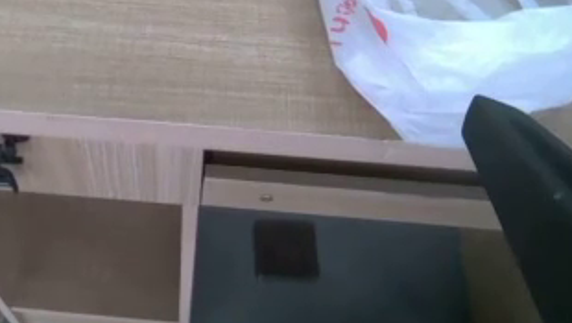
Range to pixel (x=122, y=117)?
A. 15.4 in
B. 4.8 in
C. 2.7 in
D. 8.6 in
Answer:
A
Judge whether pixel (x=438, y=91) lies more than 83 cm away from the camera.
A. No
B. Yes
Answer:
A
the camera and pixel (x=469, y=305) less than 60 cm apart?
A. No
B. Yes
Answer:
A
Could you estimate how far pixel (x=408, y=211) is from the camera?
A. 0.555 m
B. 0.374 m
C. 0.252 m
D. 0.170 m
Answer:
A
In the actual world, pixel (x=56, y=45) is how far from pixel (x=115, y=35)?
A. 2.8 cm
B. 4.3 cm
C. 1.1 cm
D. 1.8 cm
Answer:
B
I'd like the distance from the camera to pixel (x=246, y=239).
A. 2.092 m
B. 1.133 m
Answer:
B
